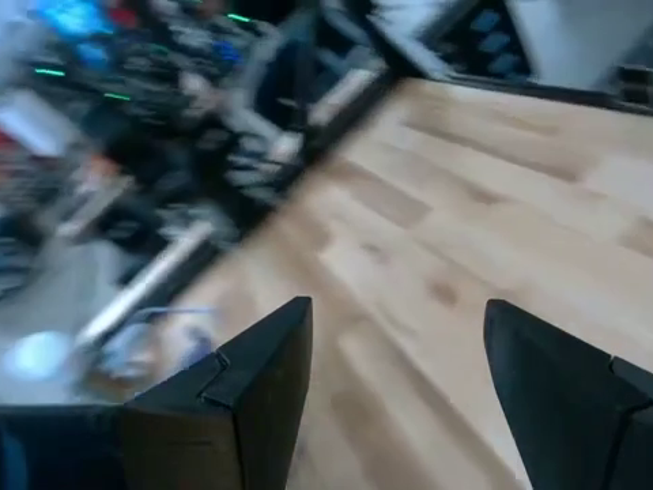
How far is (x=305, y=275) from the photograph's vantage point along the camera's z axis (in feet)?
1.858

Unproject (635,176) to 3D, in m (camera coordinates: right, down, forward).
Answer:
(0.266, -0.059, 0.354)

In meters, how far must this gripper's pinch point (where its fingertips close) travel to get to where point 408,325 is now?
0.315

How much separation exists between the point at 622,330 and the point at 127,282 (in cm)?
205.4

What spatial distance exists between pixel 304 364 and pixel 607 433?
0.057 meters

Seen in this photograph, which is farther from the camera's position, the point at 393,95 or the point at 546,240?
the point at 393,95

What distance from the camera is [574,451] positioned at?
6.7 cm

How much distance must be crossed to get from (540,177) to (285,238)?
367mm

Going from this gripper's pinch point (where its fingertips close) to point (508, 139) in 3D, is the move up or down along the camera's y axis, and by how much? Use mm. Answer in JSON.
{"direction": "up", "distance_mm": 141}

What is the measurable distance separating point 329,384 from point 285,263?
225 mm

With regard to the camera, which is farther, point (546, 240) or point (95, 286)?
point (95, 286)

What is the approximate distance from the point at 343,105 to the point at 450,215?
1.303ft

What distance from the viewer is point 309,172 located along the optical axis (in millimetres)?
746

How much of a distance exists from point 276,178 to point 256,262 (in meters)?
0.159

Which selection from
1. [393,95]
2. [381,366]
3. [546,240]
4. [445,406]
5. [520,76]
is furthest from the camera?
[520,76]

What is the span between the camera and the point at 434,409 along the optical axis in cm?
34.2

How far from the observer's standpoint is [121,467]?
3.6 cm

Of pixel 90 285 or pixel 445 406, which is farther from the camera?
pixel 90 285

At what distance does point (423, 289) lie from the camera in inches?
16.83

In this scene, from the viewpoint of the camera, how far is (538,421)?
0.256 feet

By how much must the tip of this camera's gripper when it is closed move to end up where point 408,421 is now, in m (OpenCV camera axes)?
(0.047, 0.123, 0.243)

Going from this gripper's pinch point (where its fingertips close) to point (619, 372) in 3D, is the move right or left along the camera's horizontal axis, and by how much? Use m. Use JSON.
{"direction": "right", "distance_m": 0.026}

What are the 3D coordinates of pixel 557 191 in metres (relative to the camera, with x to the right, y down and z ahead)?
(0.218, -0.051, 0.398)

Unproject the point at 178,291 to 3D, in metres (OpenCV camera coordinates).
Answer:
(-0.242, 0.078, 0.750)

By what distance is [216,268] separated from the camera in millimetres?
733

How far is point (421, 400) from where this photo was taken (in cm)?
35.5

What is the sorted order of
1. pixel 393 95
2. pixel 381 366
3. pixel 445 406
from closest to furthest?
1. pixel 445 406
2. pixel 381 366
3. pixel 393 95
